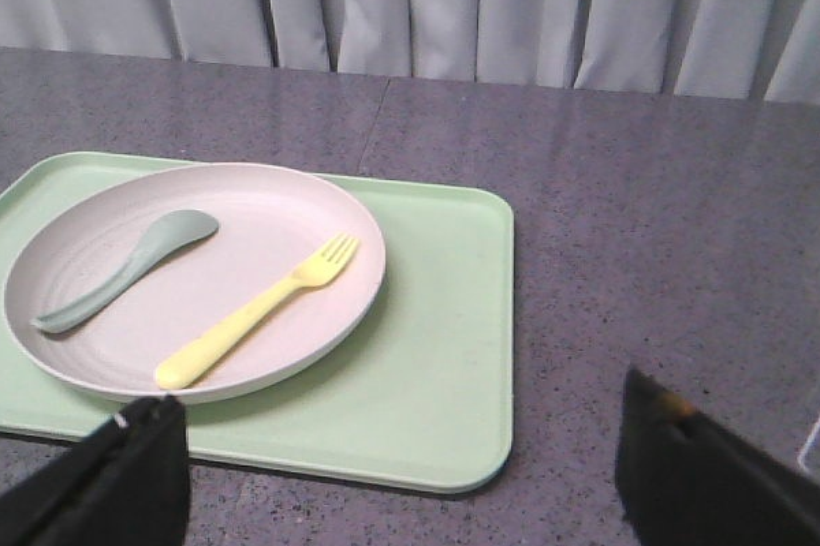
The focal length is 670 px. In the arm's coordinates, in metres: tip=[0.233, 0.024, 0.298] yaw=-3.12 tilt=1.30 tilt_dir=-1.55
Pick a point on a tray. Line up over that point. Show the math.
Tray: at (406, 407)
Going straight down, the gripper lands: below the picture
Error right in the picture ~ 0.003 m
Error up in the picture ~ 0.167 m
Picture right, in the arm's axes = (cos(yaw), sin(yaw)) = (cos(-3.12), sin(-3.12)) = (-1.000, -0.022)
Picture up, in the arm's axes = (-sin(yaw), cos(yaw)) = (0.022, -1.000)
Move = error right * picture right + error up * picture up = 0.003 * (-1.000, -0.022) + 0.167 * (0.022, -1.000) = (0.001, -0.167) m
Target = tip + move = (0.233, 0.024) + (0.001, -0.167) = (0.234, -0.143) m
Length of the move = sqrt(0.001**2 + (-0.167)**2) = 0.167 m
Lined up before the move (within 0.02 m)? 0.167 >= 0.02, so no
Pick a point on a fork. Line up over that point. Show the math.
Fork: at (317, 270)
Going straight down, the gripper lands: below the picture
Error right in the picture ~ -0.053 m
Error up in the picture ~ 0.276 m
Picture right, in the arm's axes = (cos(yaw), sin(yaw)) = (cos(-3.12), sin(-3.12)) = (-1.000, -0.022)
Picture up, in the arm's axes = (-sin(yaw), cos(yaw)) = (0.022, -1.000)
Move = error right * picture right + error up * picture up = -0.053 * (-1.000, -0.022) + 0.276 * (0.022, -1.000) = (0.059, -0.275) m
Target = tip + move = (0.233, 0.024) + (0.059, -0.275) = (0.292, -0.251) m
Length of the move = sqrt(0.059**2 + (-0.275)**2) = 0.281 m
Lined up before the move (within 0.02 m)? 0.281 >= 0.02, so no
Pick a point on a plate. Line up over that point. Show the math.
Plate: at (275, 213)
Going straight down, the gripper lands: below the picture
Error right in the picture ~ -0.089 m
Error up in the picture ~ 0.340 m
Picture right, in the arm's axes = (cos(yaw), sin(yaw)) = (cos(-3.12), sin(-3.12)) = (-1.000, -0.022)
Picture up, in the arm's axes = (-sin(yaw), cos(yaw)) = (0.022, -1.000)
Move = error right * picture right + error up * picture up = -0.089 * (-1.000, -0.022) + 0.340 * (0.022, -1.000) = (0.096, -0.338) m
Target = tip + move = (0.233, 0.024) + (0.096, -0.338) = (0.329, -0.314) m
Length of the move = sqrt(0.096**2 + (-0.338)**2) = 0.351 m
Lined up before the move (within 0.02 m)? 0.351 >= 0.02, so no
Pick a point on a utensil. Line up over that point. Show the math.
Utensil: at (175, 230)
Going straight down, the gripper lands: below the picture
Error right in the picture ~ -0.149 m
Error up in the picture ~ 0.303 m
Picture right, in the arm's axes = (cos(yaw), sin(yaw)) = (cos(-3.12), sin(-3.12)) = (-1.000, -0.022)
Picture up, in the arm's axes = (-sin(yaw), cos(yaw)) = (0.022, -1.000)
Move = error right * picture right + error up * picture up = -0.149 * (-1.000, -0.022) + 0.303 * (0.022, -1.000) = (0.156, -0.300) m
Target = tip + move = (0.233, 0.024) + (0.156, -0.300) = (0.389, -0.276) m
Length of the move = sqrt(0.156**2 + (-0.300)**2) = 0.338 m
Lined up before the move (within 0.02 m)? 0.338 >= 0.02, so no
